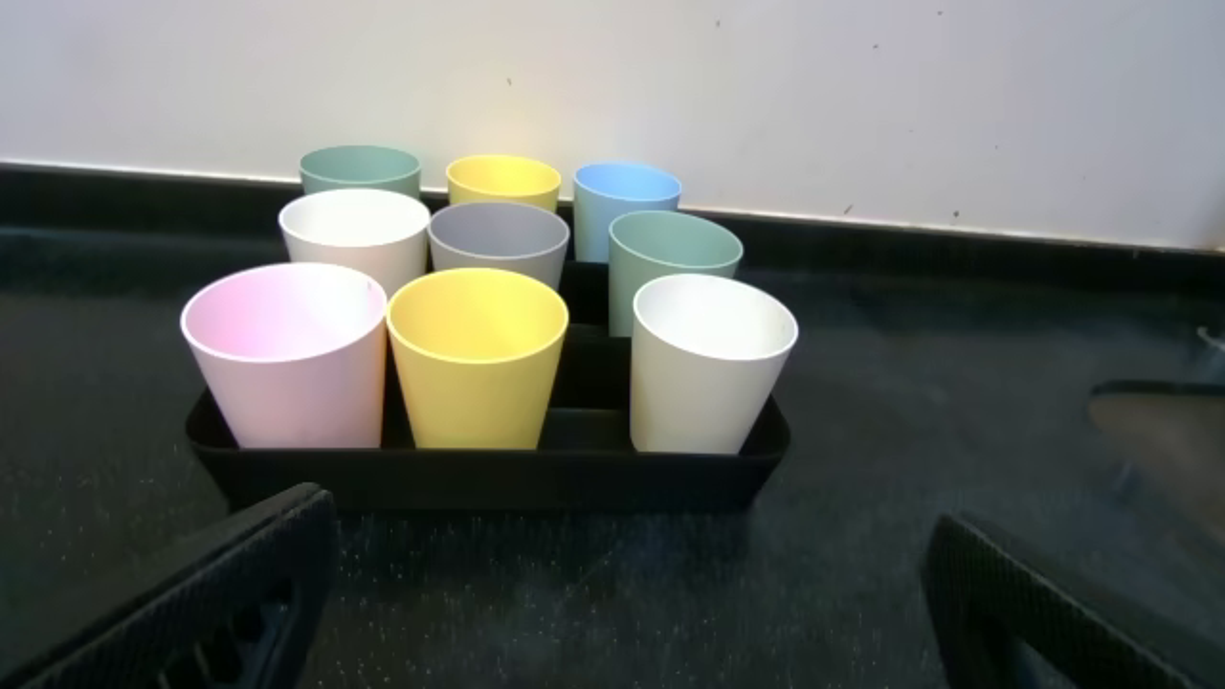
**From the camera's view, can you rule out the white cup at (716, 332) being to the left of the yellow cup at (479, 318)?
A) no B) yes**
B

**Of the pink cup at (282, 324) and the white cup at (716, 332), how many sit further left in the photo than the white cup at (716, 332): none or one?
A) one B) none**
A

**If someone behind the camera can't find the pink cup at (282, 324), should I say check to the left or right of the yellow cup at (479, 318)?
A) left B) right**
A

